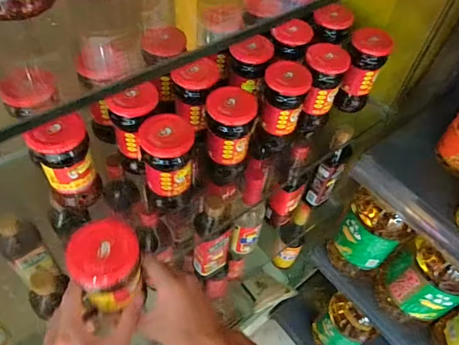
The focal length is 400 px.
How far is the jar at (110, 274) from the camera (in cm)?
40.7
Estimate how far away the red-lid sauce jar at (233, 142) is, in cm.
54.9
